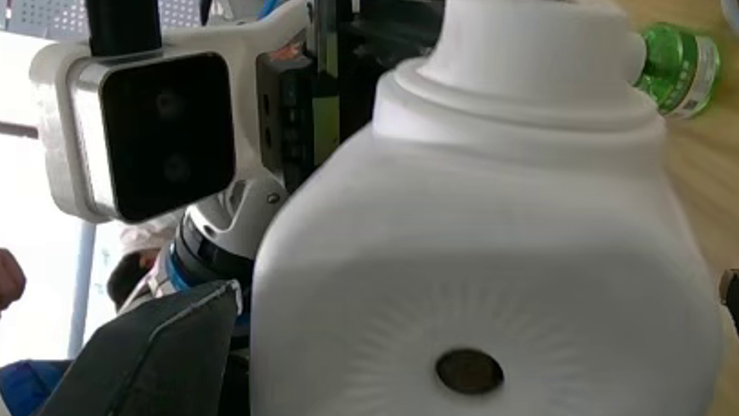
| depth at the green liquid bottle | 35 cm |
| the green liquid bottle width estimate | 4 cm |
